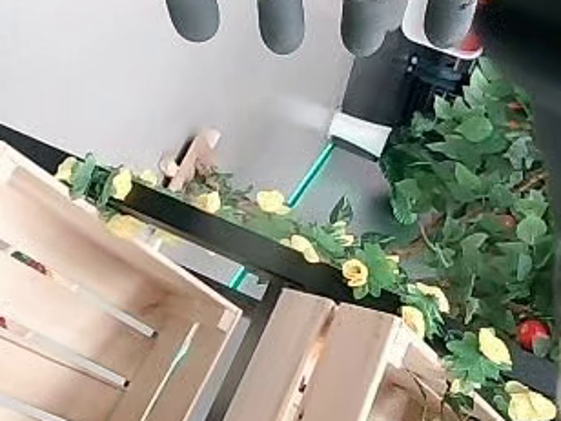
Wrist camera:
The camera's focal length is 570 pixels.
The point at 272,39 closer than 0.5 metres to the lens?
yes
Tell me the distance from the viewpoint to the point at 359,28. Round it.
The depth is 0.19 metres.
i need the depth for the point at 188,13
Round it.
0.18 metres.
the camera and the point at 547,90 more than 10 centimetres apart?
no
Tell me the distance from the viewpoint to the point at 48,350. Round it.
Depth: 0.64 metres.
